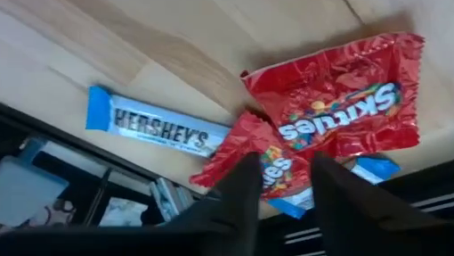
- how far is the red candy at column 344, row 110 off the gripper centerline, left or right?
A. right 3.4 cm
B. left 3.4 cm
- A
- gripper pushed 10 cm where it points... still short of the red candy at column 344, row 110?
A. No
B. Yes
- A
